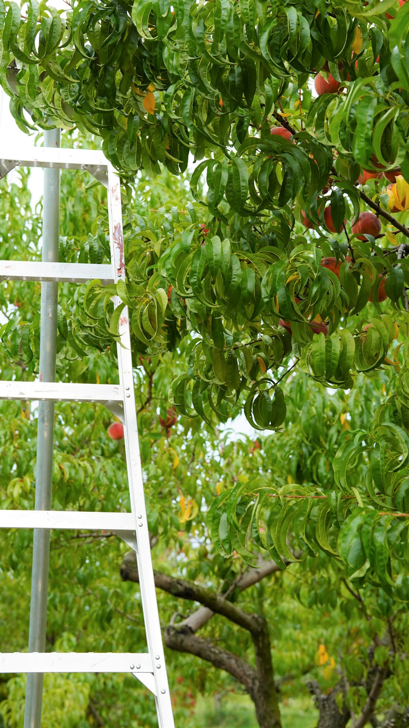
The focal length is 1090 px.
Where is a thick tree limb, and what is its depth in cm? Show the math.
Location: (192, 594)
Opposite edges: (122, 562), (259, 624)
Apparent span = √((259 − 122)² + (624 − 562)²) = 150 px
Actual span ≈ 62.6 cm
Depth = focal length × actual span ÷ apparent span = 1090 × 62.6 ÷ 150 = 454.9 cm
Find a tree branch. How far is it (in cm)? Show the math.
Location: (212, 655)
Opposite edges: (165, 630), (256, 680)
Apparent span = √((256 − 165)² + (680 − 630)²) = 104 px
Actual span ≈ 46.0 cm
Depth = focal length × actual span ÷ apparent span = 1090 × 46.0 ÷ 104 = 482.1 cm
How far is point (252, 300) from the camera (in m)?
2.62
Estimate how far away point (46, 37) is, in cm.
259.5
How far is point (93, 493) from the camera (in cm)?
445.6
